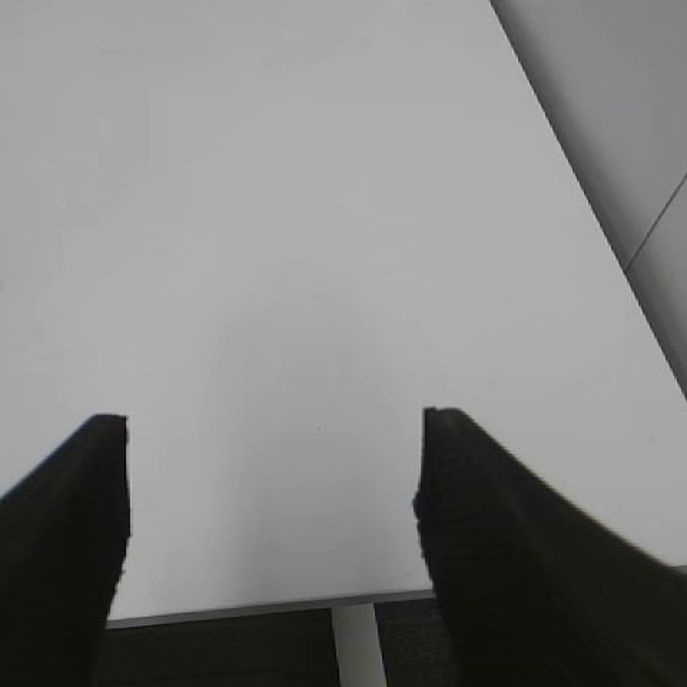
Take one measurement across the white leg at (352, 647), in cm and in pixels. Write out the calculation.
Real size ≈ 5.4 cm
Opposite edges: (337, 649), (378, 644)
Size in pixels = √((378 − 337)² + (649 − 644)²) = 41 px
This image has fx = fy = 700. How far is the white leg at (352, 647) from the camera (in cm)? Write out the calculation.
Distance from the camera = focal length × real size ÷ size in pixels = 700 × 5.4 ÷ 41 = 92.2 cm
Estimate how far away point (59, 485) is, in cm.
9.2
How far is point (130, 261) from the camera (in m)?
0.449
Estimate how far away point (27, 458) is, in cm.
37.0
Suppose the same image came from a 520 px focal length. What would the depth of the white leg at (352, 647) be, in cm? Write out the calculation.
Distance from the camera = focal length × real size ÷ size in pixels = 520 × 5.4 ÷ 41 = 68.5 cm
